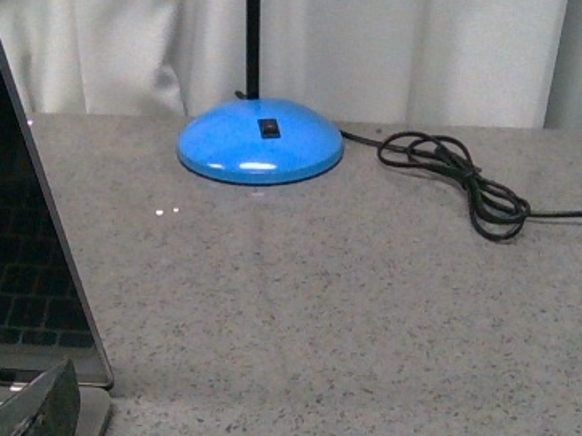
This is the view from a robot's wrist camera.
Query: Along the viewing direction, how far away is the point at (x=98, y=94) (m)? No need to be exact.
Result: Roughly 0.62 m.
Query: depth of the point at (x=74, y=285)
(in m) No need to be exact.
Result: Roughly 0.26 m.
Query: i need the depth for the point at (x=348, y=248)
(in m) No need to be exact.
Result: Roughly 0.43 m.
